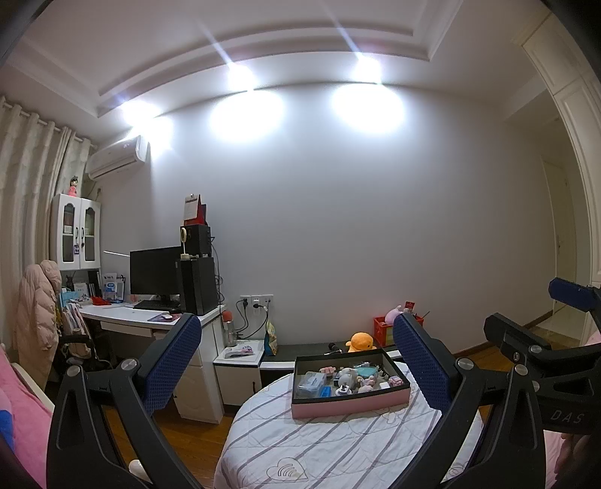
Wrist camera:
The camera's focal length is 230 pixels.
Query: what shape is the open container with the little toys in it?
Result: it's rectangular with low sides.
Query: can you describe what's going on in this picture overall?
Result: it's a bedroom with a plain pale wall, bright ceiling lights and a work area on the left. in front there's a surface with a striped white cover and an open box of small toys on it. dark gripper arms with blue pads come in from both sides.
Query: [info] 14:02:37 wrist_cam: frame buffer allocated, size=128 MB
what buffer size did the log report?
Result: 128 MB
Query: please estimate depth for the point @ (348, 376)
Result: Approximately 0.52 meters.
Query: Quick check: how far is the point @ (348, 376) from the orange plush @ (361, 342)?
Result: Approximately 0.90 meters.
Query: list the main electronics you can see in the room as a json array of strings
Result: ["monitor", "speakers", "air conditioner"]
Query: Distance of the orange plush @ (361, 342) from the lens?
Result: Approximately 1.33 meters.
